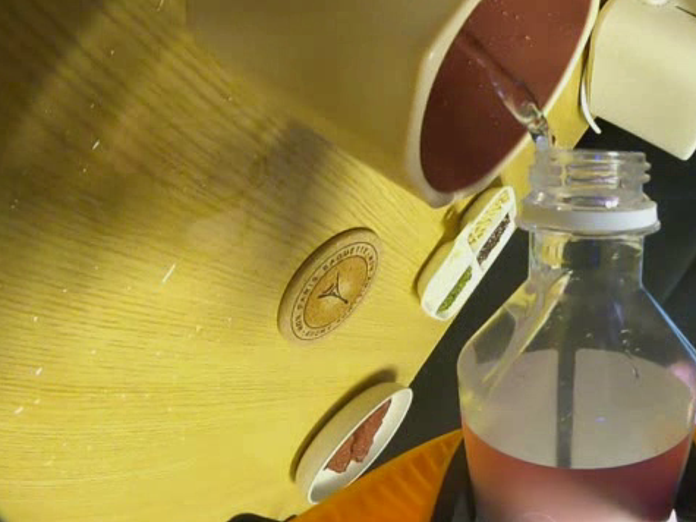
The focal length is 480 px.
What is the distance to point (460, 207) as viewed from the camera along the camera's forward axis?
1.376 feet

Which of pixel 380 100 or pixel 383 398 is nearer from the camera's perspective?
pixel 380 100

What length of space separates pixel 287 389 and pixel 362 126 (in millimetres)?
285

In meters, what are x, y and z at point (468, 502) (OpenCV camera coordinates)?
(0.024, 0.073, 0.111)

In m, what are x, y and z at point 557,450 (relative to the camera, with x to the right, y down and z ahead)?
(0.039, 0.047, 0.087)

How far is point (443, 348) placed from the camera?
71.4cm

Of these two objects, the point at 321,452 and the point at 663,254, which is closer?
the point at 321,452

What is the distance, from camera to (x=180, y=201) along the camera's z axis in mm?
203

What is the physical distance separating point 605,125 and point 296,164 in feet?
1.990

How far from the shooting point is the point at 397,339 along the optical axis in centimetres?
46.2

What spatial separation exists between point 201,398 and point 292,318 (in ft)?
0.272

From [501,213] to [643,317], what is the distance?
0.391 m

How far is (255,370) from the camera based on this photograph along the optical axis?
302mm

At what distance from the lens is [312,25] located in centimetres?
9.8

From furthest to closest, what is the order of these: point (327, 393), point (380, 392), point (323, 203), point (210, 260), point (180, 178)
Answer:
point (380, 392) > point (327, 393) > point (323, 203) > point (210, 260) > point (180, 178)

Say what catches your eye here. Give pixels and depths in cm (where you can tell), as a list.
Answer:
- wooden counter (75, 271)
- round wooden coaster (330, 286): 31.5 cm
- clear plastic juice bottle (579, 415)
- cream mug (396, 43): 8.2 cm
- small white box (670, 62): 32.7 cm

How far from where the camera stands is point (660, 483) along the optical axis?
3.29 inches

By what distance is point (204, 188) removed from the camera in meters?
0.209
